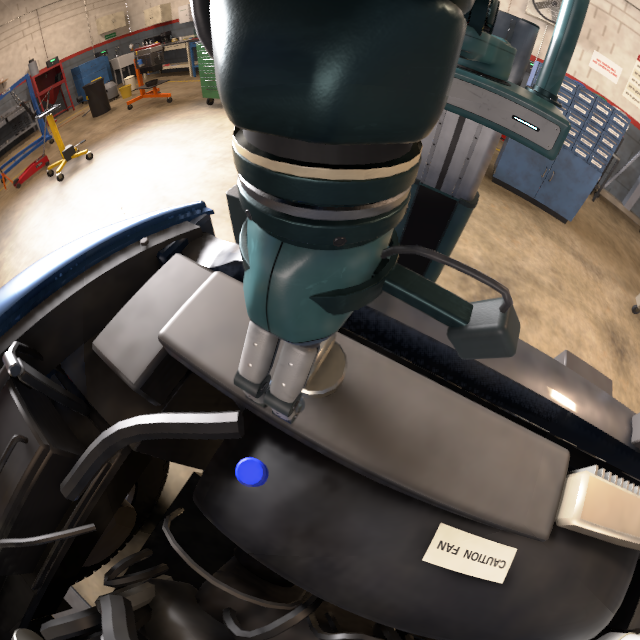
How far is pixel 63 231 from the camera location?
1.86m

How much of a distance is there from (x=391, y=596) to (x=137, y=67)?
5909 millimetres

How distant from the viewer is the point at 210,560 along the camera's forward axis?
465mm

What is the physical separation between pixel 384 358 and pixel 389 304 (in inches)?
2.15

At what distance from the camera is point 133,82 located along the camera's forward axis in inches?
168.56

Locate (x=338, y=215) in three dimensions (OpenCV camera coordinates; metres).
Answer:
(0.005, -0.028, 0.076)

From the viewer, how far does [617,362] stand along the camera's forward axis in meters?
1.48

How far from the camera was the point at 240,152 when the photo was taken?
0.234 ft

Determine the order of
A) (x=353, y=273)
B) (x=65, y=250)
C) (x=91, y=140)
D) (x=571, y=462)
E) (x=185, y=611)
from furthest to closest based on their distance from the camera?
(x=91, y=140) > (x=65, y=250) > (x=571, y=462) > (x=185, y=611) > (x=353, y=273)

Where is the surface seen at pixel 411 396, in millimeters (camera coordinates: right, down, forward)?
(78, 65, 243)

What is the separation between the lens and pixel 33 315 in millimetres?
265

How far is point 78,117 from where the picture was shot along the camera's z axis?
12.588ft

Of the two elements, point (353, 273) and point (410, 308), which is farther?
point (410, 308)

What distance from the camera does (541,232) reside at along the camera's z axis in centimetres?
215.7

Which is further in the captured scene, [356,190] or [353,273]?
[353,273]

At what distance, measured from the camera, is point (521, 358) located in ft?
0.85

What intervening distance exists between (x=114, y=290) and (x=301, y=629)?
1.702 feet

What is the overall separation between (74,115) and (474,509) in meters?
8.29

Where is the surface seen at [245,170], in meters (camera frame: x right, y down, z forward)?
(-0.020, -0.041, 0.073)

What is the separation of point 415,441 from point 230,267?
27.3cm

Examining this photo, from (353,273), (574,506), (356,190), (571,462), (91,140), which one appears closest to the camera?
(356,190)

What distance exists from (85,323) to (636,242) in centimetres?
551.8

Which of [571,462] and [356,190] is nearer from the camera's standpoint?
[356,190]
